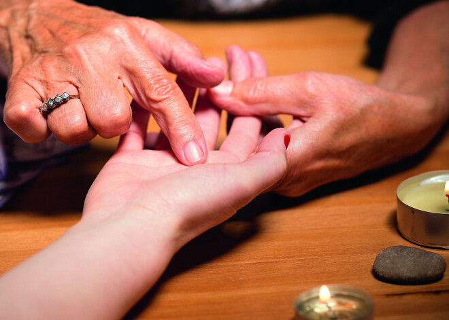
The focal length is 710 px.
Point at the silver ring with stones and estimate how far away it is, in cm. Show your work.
Location: (56, 102)
Edge pixels: (39, 110), (77, 94)
Apparent span = sqrt((77 - 39)^2 + (110 - 94)^2) = 41 px
Physical span: about 2.0 cm
Distance from the camera = focal length * physical span / apparent span = 710 * 2.0 / 41 = 34.6 cm
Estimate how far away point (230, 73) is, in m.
0.408
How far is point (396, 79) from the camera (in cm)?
45.6
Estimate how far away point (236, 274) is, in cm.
31.7
